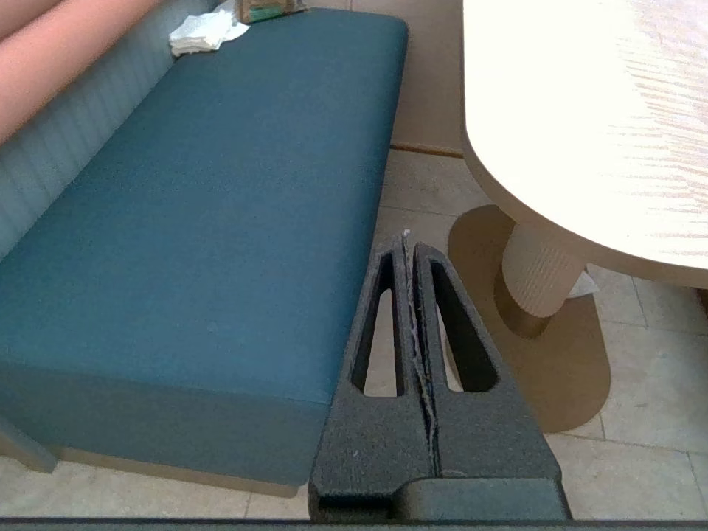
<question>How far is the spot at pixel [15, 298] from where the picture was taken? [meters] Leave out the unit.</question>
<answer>0.653</answer>
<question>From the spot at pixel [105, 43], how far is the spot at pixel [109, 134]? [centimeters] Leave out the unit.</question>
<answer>19.2</answer>
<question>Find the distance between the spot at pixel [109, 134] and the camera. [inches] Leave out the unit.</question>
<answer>36.7</answer>
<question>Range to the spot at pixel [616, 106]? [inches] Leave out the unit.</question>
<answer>19.0</answer>
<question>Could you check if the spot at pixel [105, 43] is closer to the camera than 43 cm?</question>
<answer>No</answer>
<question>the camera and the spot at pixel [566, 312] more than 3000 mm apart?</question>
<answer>No</answer>
